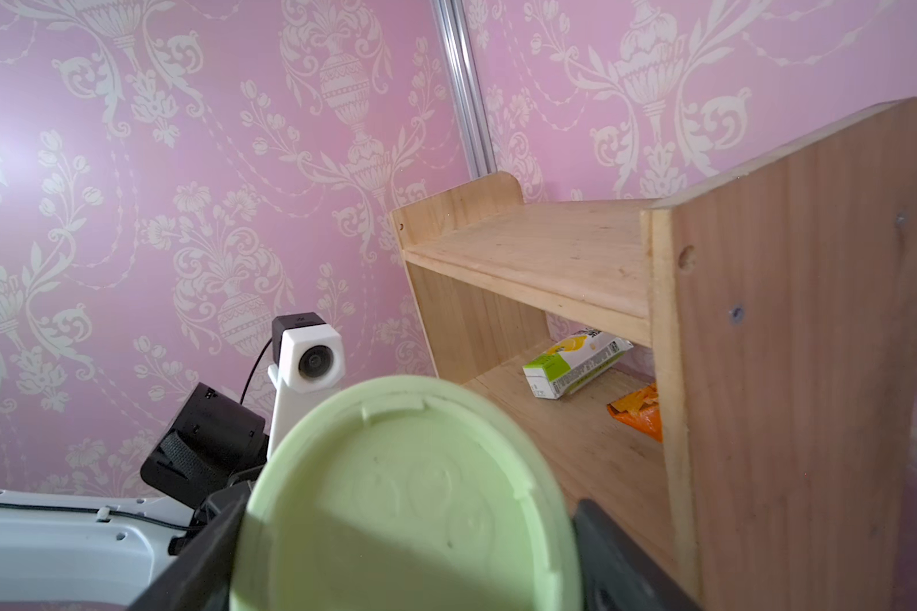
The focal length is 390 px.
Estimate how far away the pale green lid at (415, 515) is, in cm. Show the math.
Actual size ≈ 7.4 cm
Edges: (245, 515), (566, 515)
Size in the image = 566 - 245 = 321 px
Depth = focal length · actual size / size in the image = 390 · 7.4 / 321 = 9.0 cm
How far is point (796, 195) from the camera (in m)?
0.177
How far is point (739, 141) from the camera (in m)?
0.362
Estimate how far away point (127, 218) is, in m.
0.555
